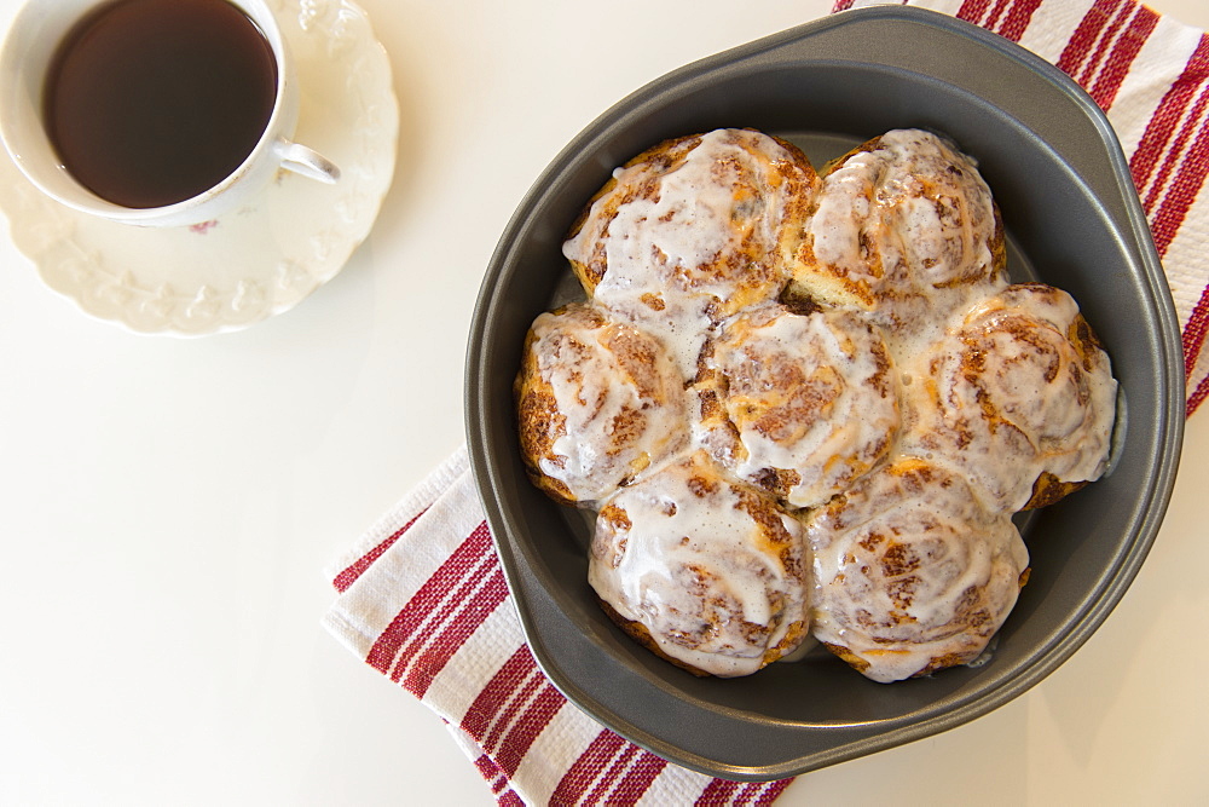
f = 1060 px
(1) Which is the more distant of the point at (290,328) and the glazed cinnamon roll at (694,234)?
1: the point at (290,328) 2: the glazed cinnamon roll at (694,234)
Solution: 1
(2) I'd like to know which is nearer the camera: the point at (1008,18) or the point at (716,249).
1: the point at (1008,18) 2: the point at (716,249)
Solution: 2
(3) How far does the camera sit from the point at (422,611)?
1: 73 cm 2: 24 cm 3: 14 cm 4: 42 cm
Solution: 4
(4) Length of the straight line joining the point at (422,611) and the glazed cinnamon roll at (694,234)?
1: 45 cm 2: 29 cm 3: 12 cm 4: 18 cm
Solution: 4
(5) What distance is there between the point at (1008,18) and the point at (290,328)?
1: 20 cm 2: 31 cm 3: 13 cm 4: 47 cm
Solution: 2
